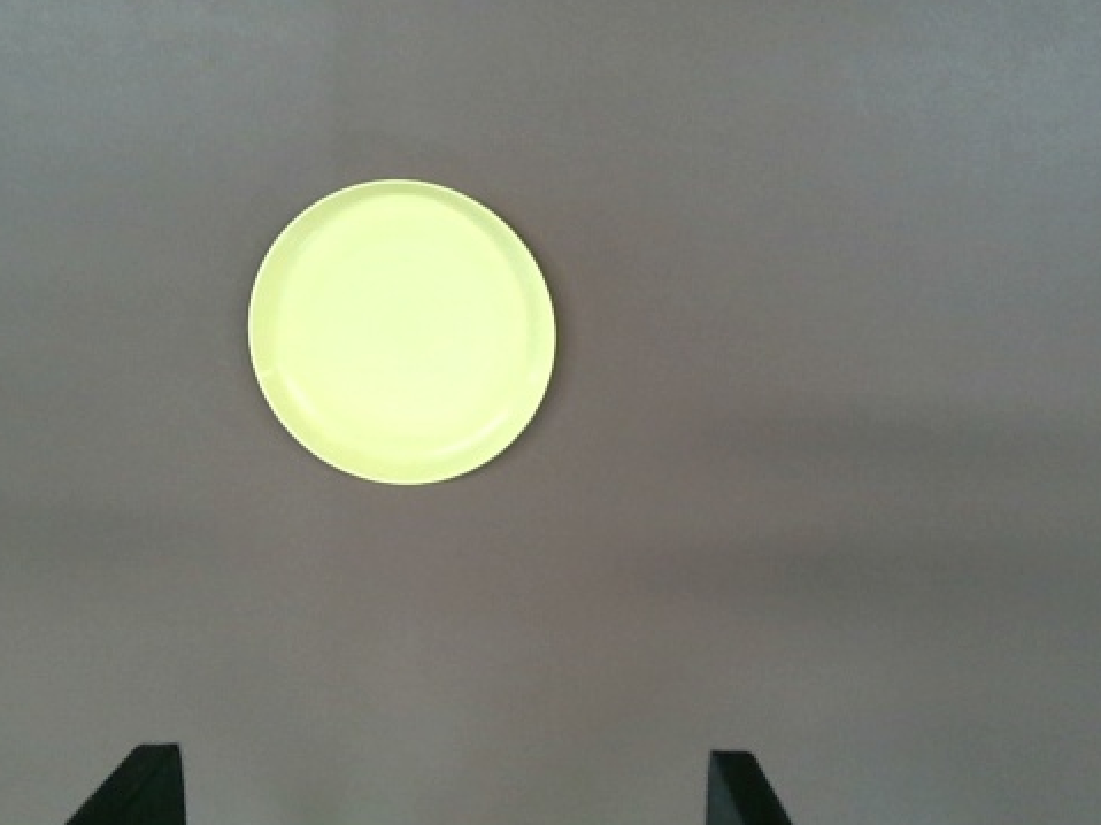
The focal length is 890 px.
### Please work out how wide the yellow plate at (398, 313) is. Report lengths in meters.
~0.186 meters

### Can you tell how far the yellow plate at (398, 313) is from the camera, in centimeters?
~54.7 centimeters

